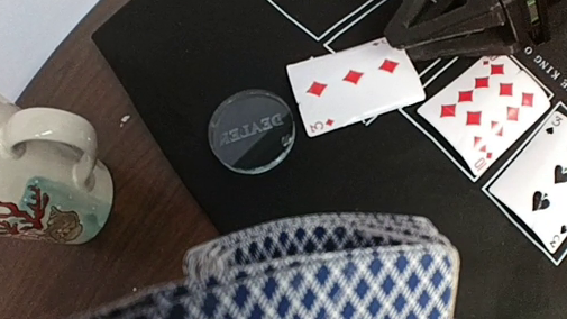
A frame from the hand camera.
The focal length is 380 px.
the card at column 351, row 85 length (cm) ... 8.5
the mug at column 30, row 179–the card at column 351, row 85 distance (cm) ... 21.7
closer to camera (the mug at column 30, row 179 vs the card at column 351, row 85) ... mug
